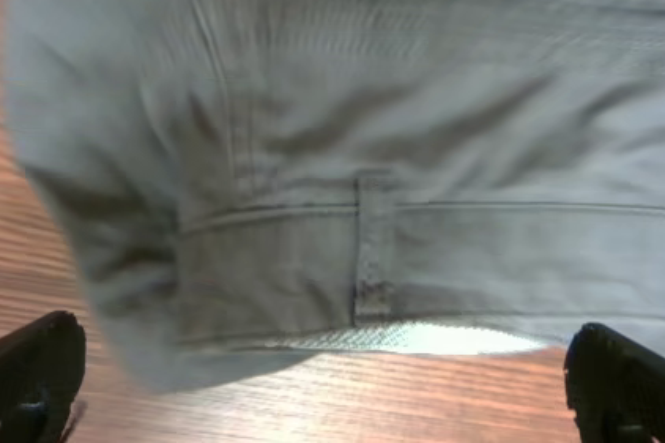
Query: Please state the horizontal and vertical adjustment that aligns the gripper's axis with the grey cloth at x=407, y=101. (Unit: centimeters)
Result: right by 3 cm; up by 1 cm
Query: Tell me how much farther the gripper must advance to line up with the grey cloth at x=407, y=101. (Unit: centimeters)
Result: ~11 cm
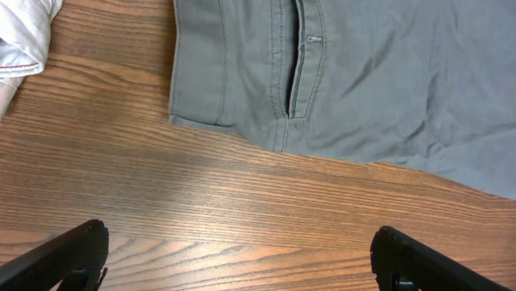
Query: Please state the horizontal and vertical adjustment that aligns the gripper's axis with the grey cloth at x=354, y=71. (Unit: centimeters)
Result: right by 11 cm; up by 1 cm
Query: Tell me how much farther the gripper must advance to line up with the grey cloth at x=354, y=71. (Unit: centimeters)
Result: ~21 cm
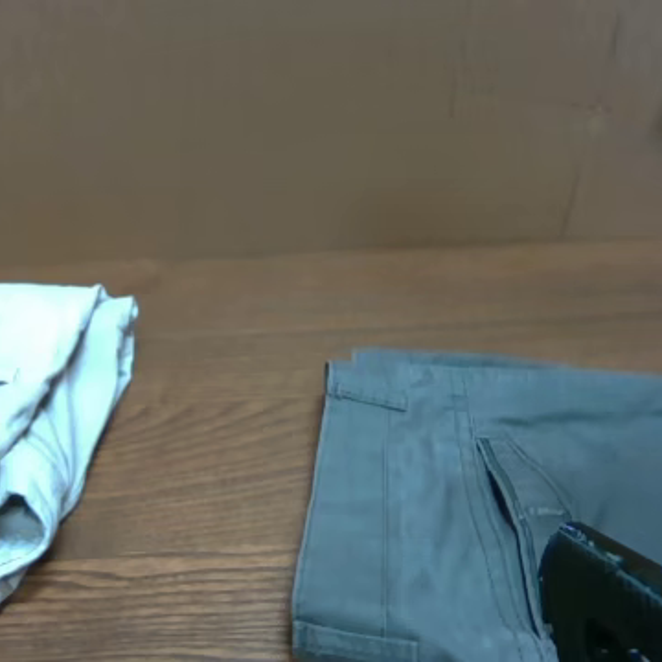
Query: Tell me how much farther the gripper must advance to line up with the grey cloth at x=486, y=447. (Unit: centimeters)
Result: ~21 cm
